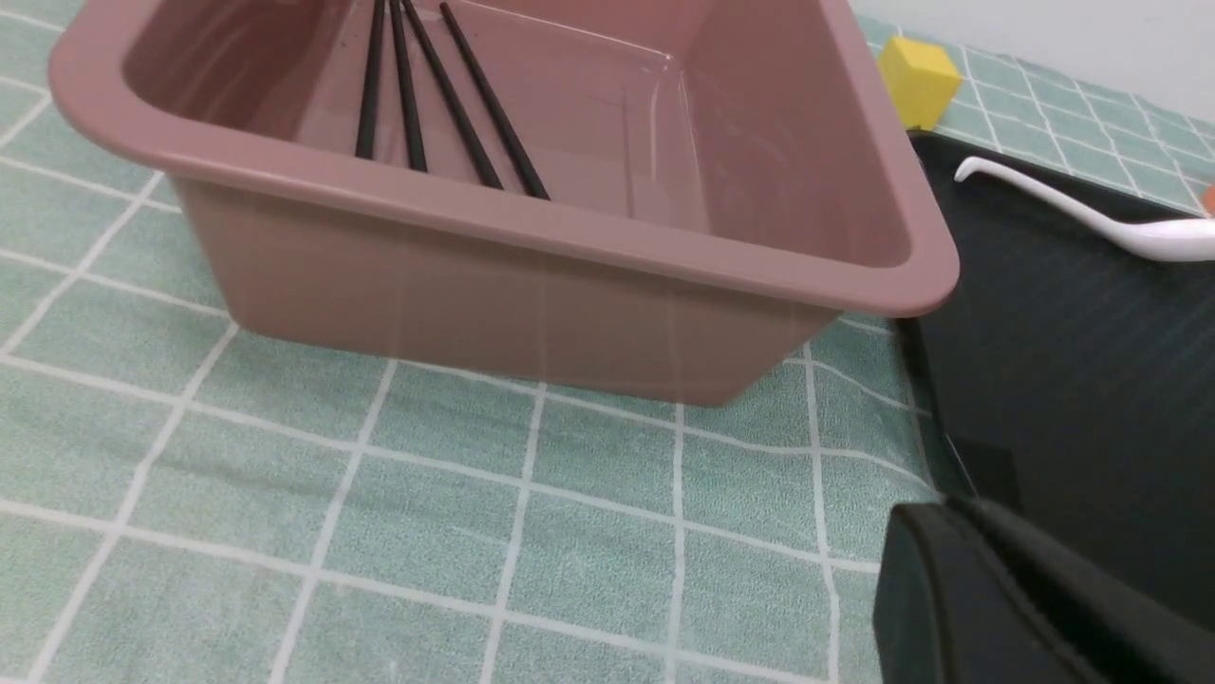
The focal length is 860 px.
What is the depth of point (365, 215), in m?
0.188
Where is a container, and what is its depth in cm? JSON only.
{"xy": [569, 238], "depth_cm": 19.4}
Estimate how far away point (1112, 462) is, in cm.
33.1
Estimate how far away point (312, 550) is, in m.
0.217
